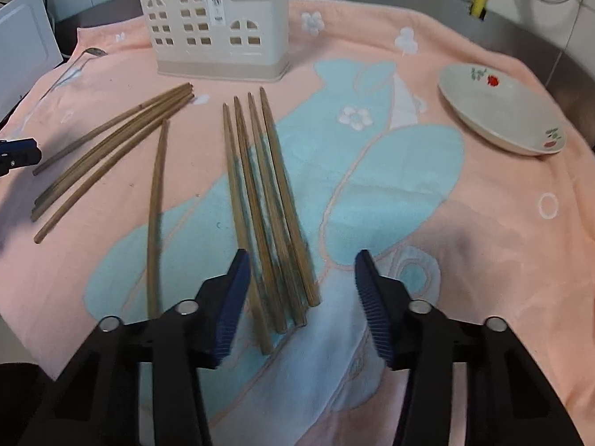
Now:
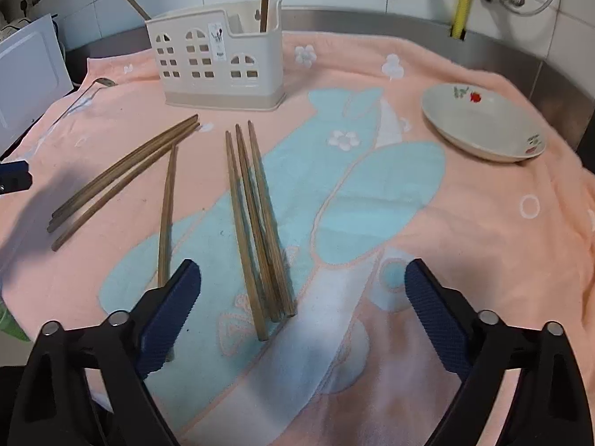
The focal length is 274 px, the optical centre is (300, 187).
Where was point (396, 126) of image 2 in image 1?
[411, 105]
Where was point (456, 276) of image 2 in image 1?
[475, 280]
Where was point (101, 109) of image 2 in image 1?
[89, 81]
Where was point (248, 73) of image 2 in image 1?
[249, 39]
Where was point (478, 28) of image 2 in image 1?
[499, 9]
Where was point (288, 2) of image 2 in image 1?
out of view
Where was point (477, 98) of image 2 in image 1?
[494, 82]
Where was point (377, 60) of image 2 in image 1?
[390, 33]
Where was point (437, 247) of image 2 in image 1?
[456, 247]
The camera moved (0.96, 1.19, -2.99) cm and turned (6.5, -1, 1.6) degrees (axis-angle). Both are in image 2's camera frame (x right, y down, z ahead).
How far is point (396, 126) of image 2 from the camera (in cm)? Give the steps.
In image 1: (411, 105)
Lens distortion: too large to triangulate
Estimated depth: about 32.1 cm
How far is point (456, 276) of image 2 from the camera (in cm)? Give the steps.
In image 1: (475, 280)
Lens distortion: too large to triangulate
Estimated depth: about 17.2 cm
